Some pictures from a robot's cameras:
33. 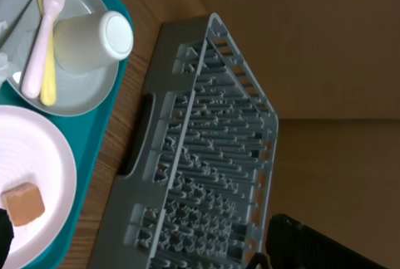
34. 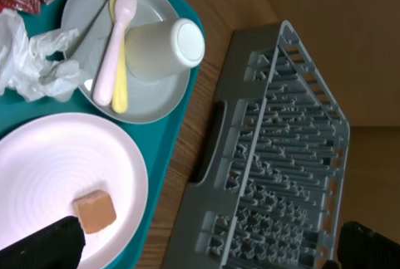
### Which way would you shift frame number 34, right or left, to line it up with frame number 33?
left

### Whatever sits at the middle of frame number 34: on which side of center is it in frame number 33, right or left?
left

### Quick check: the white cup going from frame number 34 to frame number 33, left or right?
left

